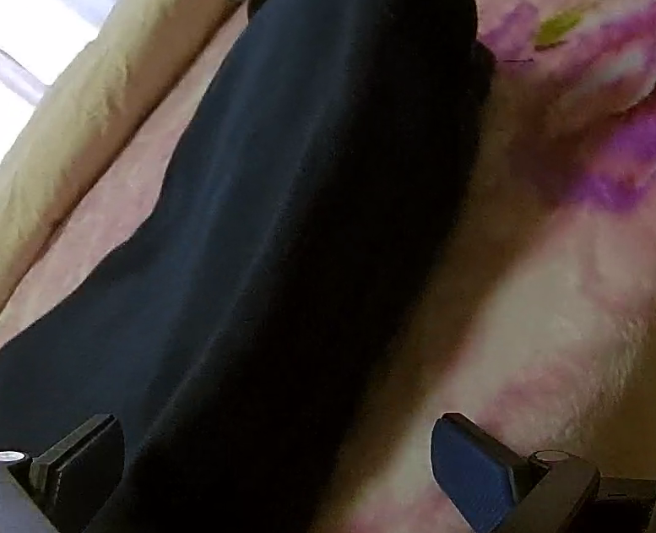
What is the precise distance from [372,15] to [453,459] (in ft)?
0.40

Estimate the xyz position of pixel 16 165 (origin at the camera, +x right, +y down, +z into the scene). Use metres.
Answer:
(-0.472, -0.156, 0.854)

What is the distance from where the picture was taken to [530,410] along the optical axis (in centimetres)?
14.6

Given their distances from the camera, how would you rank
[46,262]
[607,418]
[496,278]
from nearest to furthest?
[607,418] → [496,278] → [46,262]

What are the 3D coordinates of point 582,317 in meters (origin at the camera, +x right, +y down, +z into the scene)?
(0.066, 0.013, 0.151)

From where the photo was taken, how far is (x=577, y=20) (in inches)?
8.79

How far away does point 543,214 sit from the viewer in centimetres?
18.2

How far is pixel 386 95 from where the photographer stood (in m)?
0.17

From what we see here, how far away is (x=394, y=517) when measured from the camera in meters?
0.15

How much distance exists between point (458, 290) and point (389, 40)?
0.08 m

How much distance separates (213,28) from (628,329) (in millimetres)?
804

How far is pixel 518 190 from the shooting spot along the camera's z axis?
197mm

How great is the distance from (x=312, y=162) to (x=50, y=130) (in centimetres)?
79.3

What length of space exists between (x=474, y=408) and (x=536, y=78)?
0.443ft

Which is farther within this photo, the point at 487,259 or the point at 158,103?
the point at 158,103

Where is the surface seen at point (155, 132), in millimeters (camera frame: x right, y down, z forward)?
(-208, -164, 725)

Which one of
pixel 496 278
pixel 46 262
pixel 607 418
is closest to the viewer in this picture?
pixel 607 418

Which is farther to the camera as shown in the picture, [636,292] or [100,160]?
[100,160]

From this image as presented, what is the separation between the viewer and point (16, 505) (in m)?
0.07

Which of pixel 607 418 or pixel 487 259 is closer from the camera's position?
pixel 607 418

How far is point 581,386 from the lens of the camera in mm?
142

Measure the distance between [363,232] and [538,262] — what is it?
0.169 feet

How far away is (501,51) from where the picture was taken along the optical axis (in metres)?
0.25
